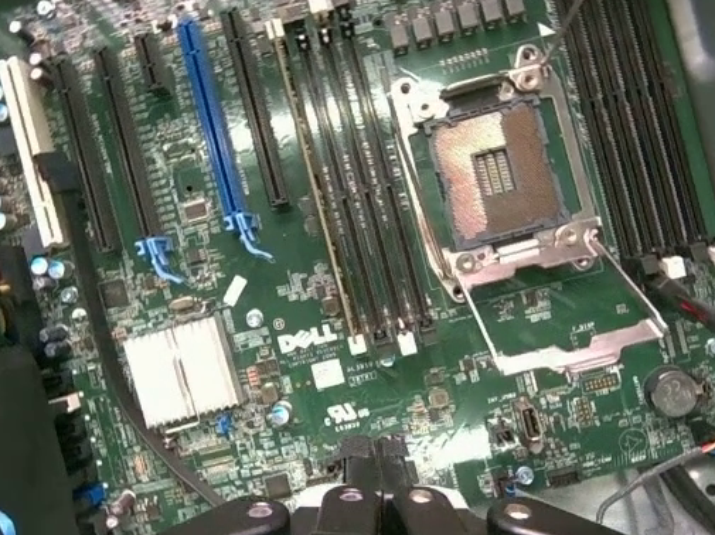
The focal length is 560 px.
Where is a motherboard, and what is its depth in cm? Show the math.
Pixel: (375, 214)
Endpoints: (35, 283), (701, 150)
Apparent size = √((701 − 35)² + (283 − 150)²) = 679 px
Physical size ≈ 30.3 cm
Distance = focal length × physical size / apparent size = 560 × 30.3 / 679 = 25.0 cm
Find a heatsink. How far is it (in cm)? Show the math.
Pixel: (180, 365)
Endpoints: (135, 387), (230, 359)
Apparent size = √((230 − 135)² + (387 − 359)²) = 99 px
Physical size ≈ 4.5 cm
Distance = focal length × physical size / apparent size = 560 × 4.5 / 99 = 25.5 cm
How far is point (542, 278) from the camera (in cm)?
24.8
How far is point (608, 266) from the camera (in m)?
0.246
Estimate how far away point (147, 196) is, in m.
0.254
